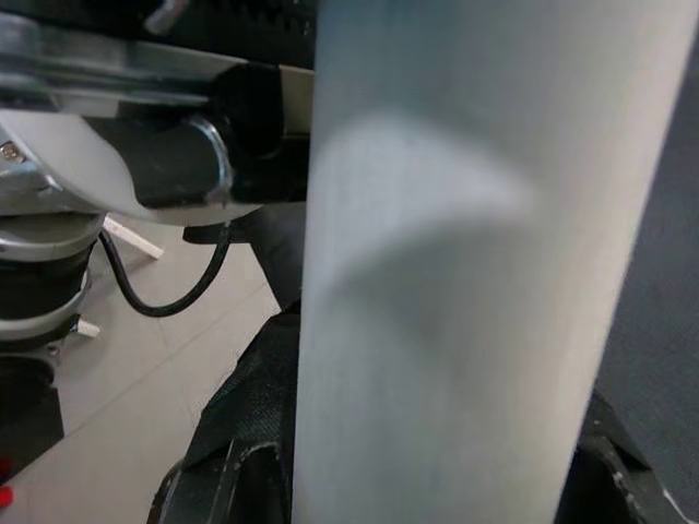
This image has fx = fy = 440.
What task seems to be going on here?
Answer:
Gripping or reaching around a smooth silver-grey object
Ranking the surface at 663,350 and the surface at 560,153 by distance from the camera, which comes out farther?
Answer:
surface at 663,350
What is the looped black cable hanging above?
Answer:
The pale tiled floor
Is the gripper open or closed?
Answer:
The gripper is open, with its black fingers spread apart.
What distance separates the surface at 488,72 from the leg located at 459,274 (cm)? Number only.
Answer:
2.2
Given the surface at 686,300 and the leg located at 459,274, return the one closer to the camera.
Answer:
leg located at 459,274
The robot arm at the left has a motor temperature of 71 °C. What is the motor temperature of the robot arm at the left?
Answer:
The motor temperature of the robot arm is 71 °C.
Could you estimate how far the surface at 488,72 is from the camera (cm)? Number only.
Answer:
4.7
